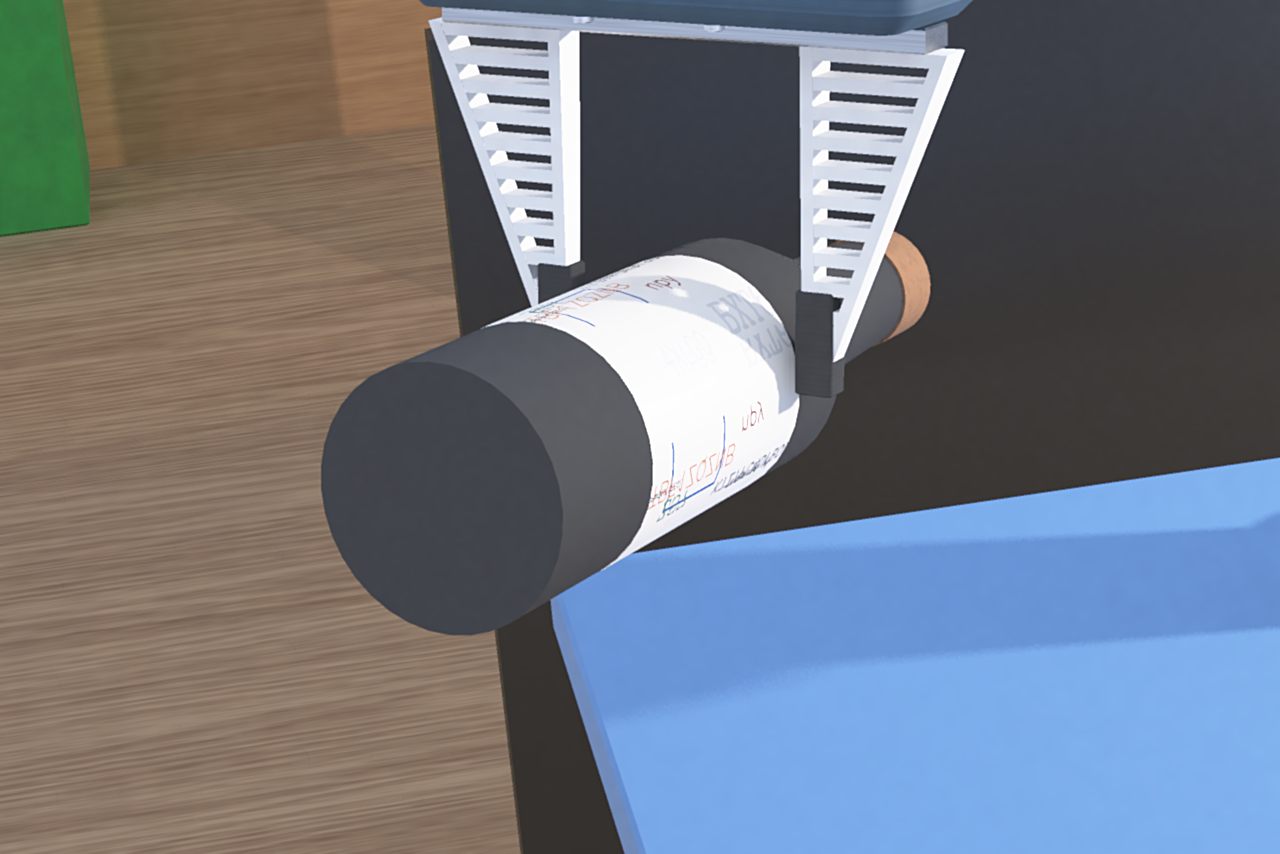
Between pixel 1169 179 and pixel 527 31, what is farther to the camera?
pixel 1169 179

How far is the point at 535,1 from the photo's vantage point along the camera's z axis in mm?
720

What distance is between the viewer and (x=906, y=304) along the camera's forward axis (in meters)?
0.831

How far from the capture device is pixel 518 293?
1.400 metres

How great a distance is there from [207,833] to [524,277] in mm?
1580

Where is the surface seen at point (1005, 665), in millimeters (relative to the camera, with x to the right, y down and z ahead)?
(133, 87, 1130)

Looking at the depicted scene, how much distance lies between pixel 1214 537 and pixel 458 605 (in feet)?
2.012

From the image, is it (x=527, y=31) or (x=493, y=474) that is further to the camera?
(x=527, y=31)

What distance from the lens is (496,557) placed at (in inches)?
25.65

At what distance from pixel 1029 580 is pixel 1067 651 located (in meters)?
0.062

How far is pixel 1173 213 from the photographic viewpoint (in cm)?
143.7

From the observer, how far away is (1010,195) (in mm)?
1421

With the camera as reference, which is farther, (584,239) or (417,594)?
(584,239)

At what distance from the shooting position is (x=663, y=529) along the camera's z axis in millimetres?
701

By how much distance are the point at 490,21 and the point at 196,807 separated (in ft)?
5.393

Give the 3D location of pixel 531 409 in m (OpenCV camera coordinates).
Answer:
(-0.023, -0.004, 0.643)

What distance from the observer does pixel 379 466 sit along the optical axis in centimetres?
66.0
